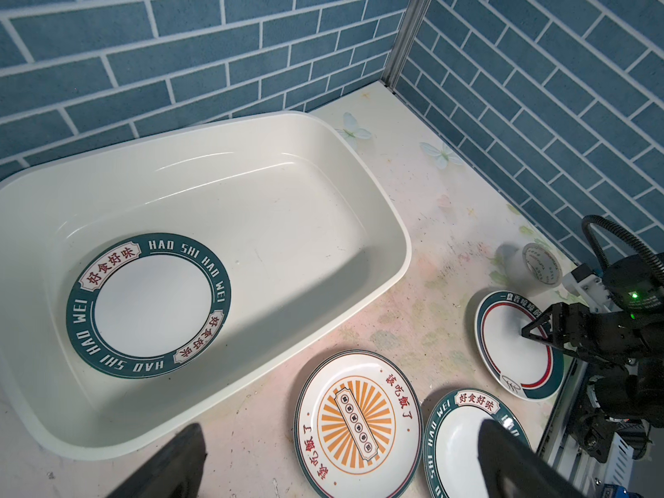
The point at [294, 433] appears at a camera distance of 34.8 centimetres.
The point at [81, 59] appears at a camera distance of 32.7 centimetres.
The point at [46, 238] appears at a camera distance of 35.5 centimetres.
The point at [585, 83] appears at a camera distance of 54.0 centimetres.
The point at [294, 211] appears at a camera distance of 49.2 centimetres.
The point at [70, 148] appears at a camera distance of 37.3 centimetres.
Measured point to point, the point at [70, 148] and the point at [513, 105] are 80.6 centimetres apart.
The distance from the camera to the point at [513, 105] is 63.8 centimetres.
